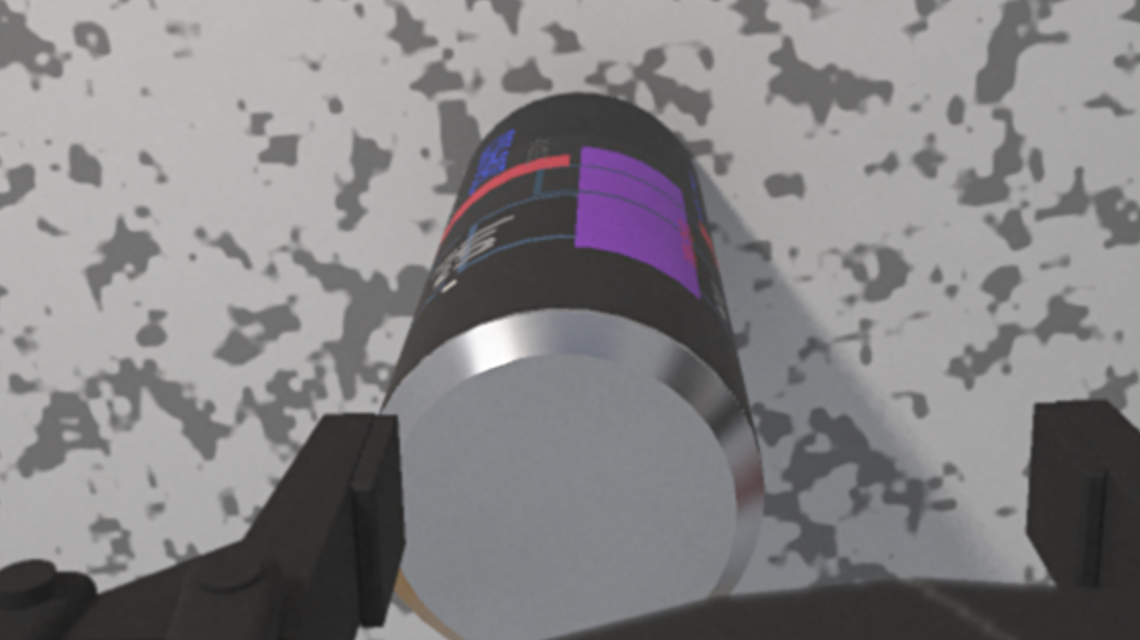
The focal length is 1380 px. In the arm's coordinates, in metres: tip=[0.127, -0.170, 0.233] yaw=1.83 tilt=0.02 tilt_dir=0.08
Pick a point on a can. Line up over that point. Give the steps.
Can: at (572, 389)
Spot straight below the gripper: (657, 93)
Gap right in the image ≈ -0.015 m
Gap up in the image ≈ -0.007 m
Image right, in the arm's axes = (cos(yaw), sin(yaw)) = (cos(1.83), sin(1.83)) = (-0.256, 0.967)
Image up, in the arm's axes = (-sin(yaw), cos(yaw)) = (-0.967, -0.256)
Move = gap right × image right + gap up × image up = -0.015 × (-0.256, 0.967) + (-0.007) × (-0.967, -0.256) = (0.011, -0.013) m
New position = tip + move = (0.127, -0.170) + (0.011, -0.013) = (0.138, -0.183) m
Length of the move = √(0.011² + (-0.013)²) = 0.017 m
Already lined up (within 0.02 m)? 0.017 < 0.02, so yes
